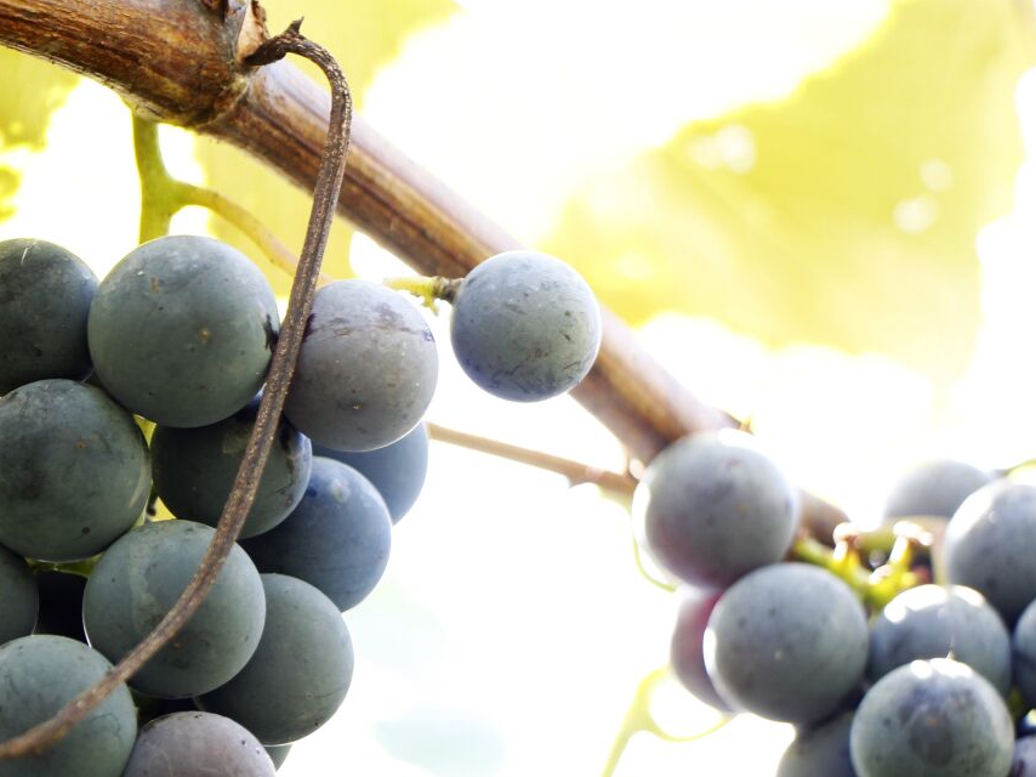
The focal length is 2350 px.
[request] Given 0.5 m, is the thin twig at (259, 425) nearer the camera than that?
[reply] yes
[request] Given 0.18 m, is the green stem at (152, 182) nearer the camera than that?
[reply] no
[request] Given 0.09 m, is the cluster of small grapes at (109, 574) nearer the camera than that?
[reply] no
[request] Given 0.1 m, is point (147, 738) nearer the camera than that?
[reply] no
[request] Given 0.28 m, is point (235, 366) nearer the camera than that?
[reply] yes
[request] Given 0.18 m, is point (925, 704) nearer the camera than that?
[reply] no
